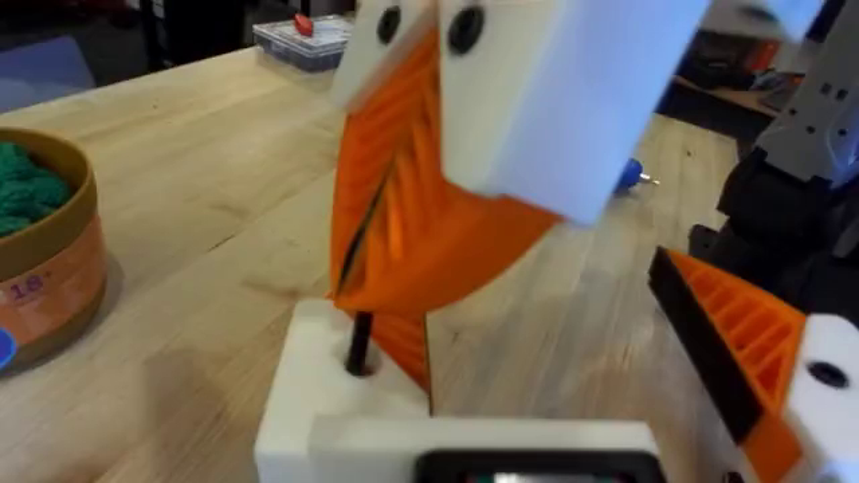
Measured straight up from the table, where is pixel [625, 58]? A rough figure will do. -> Its height is 0.26 metres.
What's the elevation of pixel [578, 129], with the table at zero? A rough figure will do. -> Its height is 0.25 metres.
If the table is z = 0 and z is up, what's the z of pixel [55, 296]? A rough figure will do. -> It's 0.05 metres up.
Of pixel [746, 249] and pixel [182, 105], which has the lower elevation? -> It's pixel [182, 105].
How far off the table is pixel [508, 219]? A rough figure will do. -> Its height is 0.23 metres.
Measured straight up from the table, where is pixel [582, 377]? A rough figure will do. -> It's 0.00 metres up.
